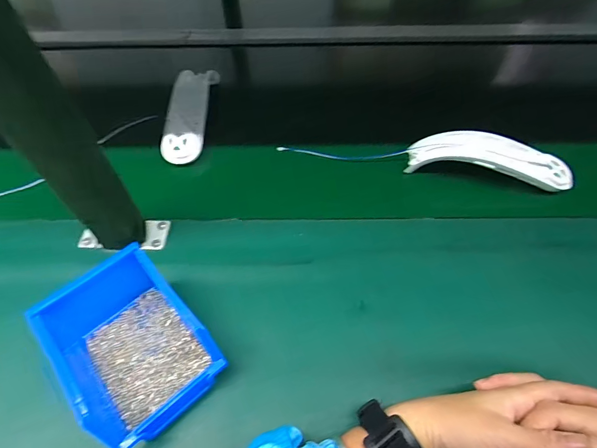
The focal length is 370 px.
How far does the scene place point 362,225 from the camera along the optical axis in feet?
1.499

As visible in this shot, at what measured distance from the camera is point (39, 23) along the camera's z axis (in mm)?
994

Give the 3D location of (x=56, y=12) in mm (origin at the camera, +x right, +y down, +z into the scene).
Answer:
(-640, -559, 992)

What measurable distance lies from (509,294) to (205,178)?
0.462 meters

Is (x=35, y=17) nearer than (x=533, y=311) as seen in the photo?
No

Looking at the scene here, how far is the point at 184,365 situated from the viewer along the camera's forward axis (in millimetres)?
353

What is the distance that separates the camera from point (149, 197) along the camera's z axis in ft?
1.809

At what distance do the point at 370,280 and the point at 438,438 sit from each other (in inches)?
6.98

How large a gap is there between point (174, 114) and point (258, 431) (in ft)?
1.386

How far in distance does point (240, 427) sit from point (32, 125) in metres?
0.310

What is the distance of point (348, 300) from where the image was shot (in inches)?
16.20

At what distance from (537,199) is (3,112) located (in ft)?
1.903

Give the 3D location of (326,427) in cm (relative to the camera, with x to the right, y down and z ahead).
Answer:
(2.5, 18.2, 33.3)

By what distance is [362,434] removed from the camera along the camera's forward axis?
0.285 m

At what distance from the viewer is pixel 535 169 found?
18.45 inches

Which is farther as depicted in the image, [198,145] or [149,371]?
[198,145]

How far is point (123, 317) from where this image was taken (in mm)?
385

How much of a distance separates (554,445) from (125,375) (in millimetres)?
347

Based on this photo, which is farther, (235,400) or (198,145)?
(198,145)

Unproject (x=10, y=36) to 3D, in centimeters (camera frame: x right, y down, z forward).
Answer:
(-19.8, -13.0, 25.8)

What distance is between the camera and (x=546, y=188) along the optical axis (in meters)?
0.484

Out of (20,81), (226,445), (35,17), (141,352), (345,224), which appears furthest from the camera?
(35,17)

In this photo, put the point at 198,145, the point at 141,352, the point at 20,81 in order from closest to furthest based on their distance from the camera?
the point at 20,81
the point at 141,352
the point at 198,145
